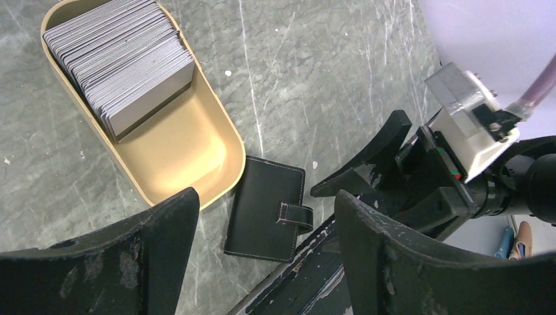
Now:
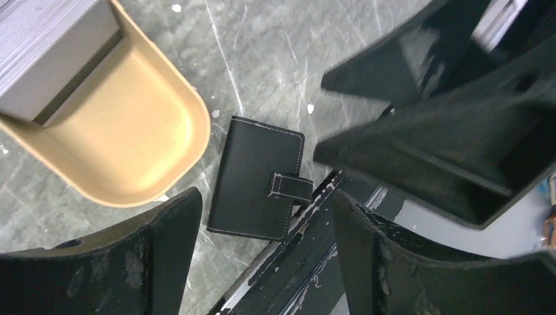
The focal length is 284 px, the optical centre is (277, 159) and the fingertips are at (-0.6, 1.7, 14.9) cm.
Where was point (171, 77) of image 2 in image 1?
[220, 121]
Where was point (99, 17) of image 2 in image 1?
[185, 72]
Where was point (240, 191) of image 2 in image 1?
[253, 218]
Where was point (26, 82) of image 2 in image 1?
[130, 108]
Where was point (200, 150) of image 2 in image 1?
[233, 181]
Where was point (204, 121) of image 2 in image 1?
[240, 158]
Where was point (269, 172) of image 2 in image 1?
[277, 201]
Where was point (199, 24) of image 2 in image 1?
[242, 87]
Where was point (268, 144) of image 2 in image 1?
[275, 178]
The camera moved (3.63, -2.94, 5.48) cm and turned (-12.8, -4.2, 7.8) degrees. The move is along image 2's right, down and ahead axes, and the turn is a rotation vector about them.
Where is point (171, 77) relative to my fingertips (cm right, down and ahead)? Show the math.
In image 1: (220, 121)
Lens distortion: small
With the camera's turn undone = (220, 121) rotated by (12.8, 4.2, -7.8) degrees = (230, 62)
Shift in x = 230 − 171 = 59 px
Pixels from centre = 230 − 277 = -47 px
Depth = (focal length × move right − pixels from centre × move ahead) / shift = (284 × 3.63 − (-47) × 5.48) / 59 = (1030.92 − (-257.56)) / 59 = 1288.48 / 59 = 21.8 cm
Right of the camera = (x − centre x) × depth / focal length = (171 − 277) × 21.8 / 284 = -8.1 cm
Down from the camera = (y − centre y) × depth / focal length = (77 − 159) × 21.8 / 284 = -6.3 cm
Offset = (right, down, depth) − fingertips = (-8.1, -6.3, 21.8) − (-0.6, 1.7, 14.9) = (-7.5, -8.0, 6.9) cm
Would closing now pinch that exact spot? no
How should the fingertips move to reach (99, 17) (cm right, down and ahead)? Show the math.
In image 1: (185, 72)
Lens distortion: small
With the camera's turn undone = (185, 72) rotated by (12.8, 4.2, -7.8) degrees = (184, 13)
Shift in x = 184 − 99 = 85 px
Pixels from centre = 184 − 277 = -93 px
Depth = (focal length × move right − pixels from centre × move ahead) / shift = (284 × 3.63 − (-93) × 5.48) / 85 = (1030.92 − (-509.64)) / 85 = 1540.56 / 85 = 18.1 cm
Right of the camera ≈ -11.5 cm
Down from the camera ≈ -9.2 cm
Offset = (right, down, depth) − fingertips = (-11.5, -9.2, 18.1) − (-0.6, 1.7, 14.9) = (-10.9, -10.9, 3.2) cm
Would closing now pinch that exact spot? no
